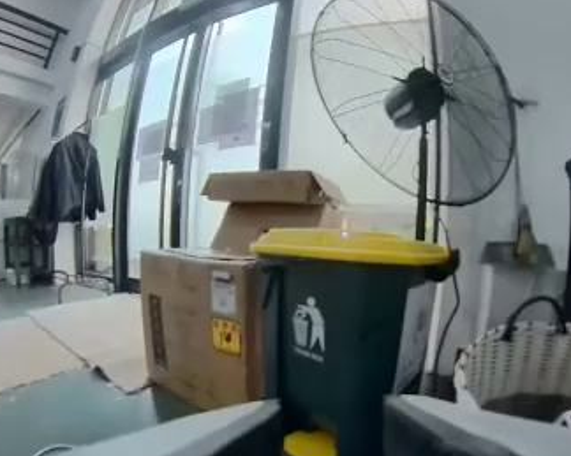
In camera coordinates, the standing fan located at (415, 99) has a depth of 73.1 cm.
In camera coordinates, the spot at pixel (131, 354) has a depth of 99.7 cm.
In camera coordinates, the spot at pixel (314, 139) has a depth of 148.1 cm.
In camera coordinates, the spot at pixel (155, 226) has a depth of 208.6 cm.
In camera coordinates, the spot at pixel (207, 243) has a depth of 186.5 cm.
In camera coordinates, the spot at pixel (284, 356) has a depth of 51.2 cm.
